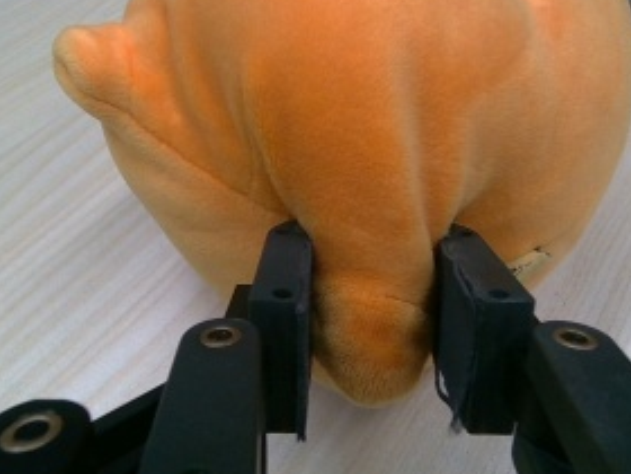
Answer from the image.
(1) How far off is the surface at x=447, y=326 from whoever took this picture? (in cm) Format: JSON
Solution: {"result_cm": 8.6}
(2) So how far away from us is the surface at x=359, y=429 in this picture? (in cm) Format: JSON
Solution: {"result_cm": 13.7}
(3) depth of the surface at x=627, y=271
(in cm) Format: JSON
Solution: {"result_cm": 16.0}
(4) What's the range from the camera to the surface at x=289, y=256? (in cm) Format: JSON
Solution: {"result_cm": 8.7}
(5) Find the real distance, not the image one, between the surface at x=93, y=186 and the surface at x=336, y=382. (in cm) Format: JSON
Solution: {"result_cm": 14.7}
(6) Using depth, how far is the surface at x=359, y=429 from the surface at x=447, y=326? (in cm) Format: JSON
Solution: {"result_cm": 6.5}
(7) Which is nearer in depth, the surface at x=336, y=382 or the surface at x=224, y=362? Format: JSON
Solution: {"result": "surface at x=224, y=362"}
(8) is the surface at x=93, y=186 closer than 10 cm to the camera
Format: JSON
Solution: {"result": false}
